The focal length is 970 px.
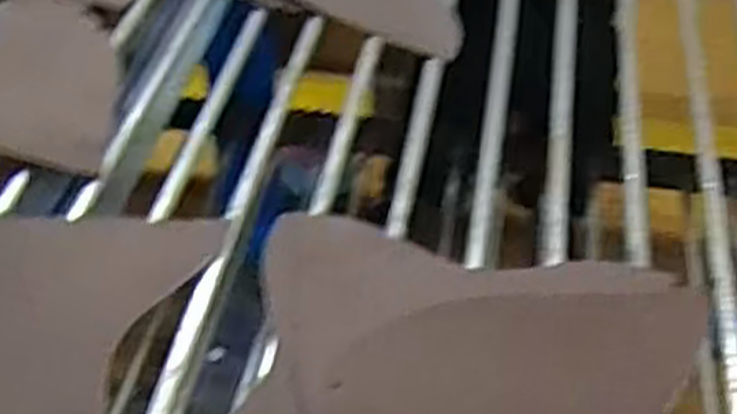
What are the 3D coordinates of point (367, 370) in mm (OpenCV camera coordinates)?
(0, 101, 596)

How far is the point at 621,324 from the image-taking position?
0.59m

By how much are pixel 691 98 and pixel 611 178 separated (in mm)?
141

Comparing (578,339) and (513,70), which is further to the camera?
(513,70)

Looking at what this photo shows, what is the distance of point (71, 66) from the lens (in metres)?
0.84

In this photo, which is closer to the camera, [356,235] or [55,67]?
[356,235]

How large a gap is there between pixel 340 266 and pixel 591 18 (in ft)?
1.36

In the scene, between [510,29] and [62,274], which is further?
[510,29]

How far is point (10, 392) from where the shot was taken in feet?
2.01

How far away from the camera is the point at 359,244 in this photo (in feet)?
2.20

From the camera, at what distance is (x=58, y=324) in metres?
0.68

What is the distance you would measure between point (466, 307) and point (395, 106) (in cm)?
27.1

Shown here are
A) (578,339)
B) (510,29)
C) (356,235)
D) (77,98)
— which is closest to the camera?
(578,339)

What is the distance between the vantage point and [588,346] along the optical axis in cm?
59.2

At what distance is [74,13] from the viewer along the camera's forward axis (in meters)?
0.89

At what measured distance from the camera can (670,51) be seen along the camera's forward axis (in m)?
0.88

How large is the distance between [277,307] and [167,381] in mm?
83

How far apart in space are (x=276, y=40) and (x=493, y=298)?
1.199 ft

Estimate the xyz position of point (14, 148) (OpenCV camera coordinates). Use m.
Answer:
(-0.273, -0.045, 0.760)

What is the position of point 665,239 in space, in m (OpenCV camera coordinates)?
(0.218, 0.024, 0.712)

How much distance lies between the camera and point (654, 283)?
24.85 inches

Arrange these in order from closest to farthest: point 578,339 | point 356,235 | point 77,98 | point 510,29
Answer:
point 578,339, point 356,235, point 77,98, point 510,29

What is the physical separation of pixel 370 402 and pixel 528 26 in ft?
1.50
